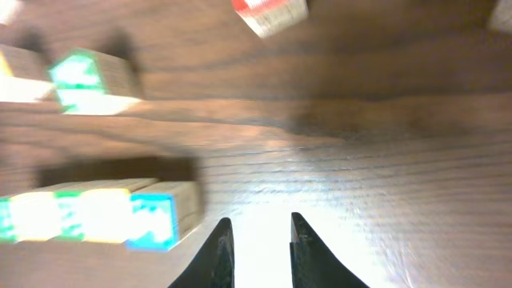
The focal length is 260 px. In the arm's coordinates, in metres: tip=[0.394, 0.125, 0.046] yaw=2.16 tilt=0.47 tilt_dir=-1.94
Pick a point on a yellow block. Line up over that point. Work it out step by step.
Yellow block: at (34, 207)
Going straight down, the gripper lands at: (282, 197)
Gap right in the image ≈ -0.159 m
Gap up in the image ≈ -0.011 m
Image right, in the arm's axes = (cos(yaw), sin(yaw)) = (cos(2.16), sin(2.16)) = (-0.556, 0.831)
Image up, in the arm's axes = (-sin(yaw), cos(yaw)) = (-0.831, -0.556)
Move = gap right × image right + gap up × image up = -0.159 × (-0.556, 0.831) + (-0.011) × (-0.831, -0.556) = (0.098, -0.126) m
Goal = tip + move = (0.394, 0.125) + (0.098, -0.126) = (0.492, -0.001) m
Distance to move = √(0.098² + (-0.126)²) = 0.160 m
Already lined up (within 0.02 m)? 0.160 ≥ 0.02, so no
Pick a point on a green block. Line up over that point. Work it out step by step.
Green block: at (68, 200)
Going straight down, the gripper lands at: (282, 197)
Gap right in the image ≈ -0.129 m
Gap up in the image ≈ -0.004 m
Image right, in the arm's axes = (cos(yaw), sin(yaw)) = (cos(2.16), sin(2.16)) = (-0.556, 0.831)
Image up, in the arm's axes = (-sin(yaw), cos(yaw)) = (-0.831, -0.556)
Move = gap right × image right + gap up × image up = -0.129 × (-0.556, 0.831) + (-0.004) × (-0.831, -0.556) = (0.075, -0.105) m
Goal = tip + move = (0.394, 0.125) + (0.075, -0.105) = (0.469, 0.020) m
Distance to move = √(0.075² + (-0.105)²) = 0.129 m
Already lined up (within 0.02 m)? 0.129 ≥ 0.02, so no
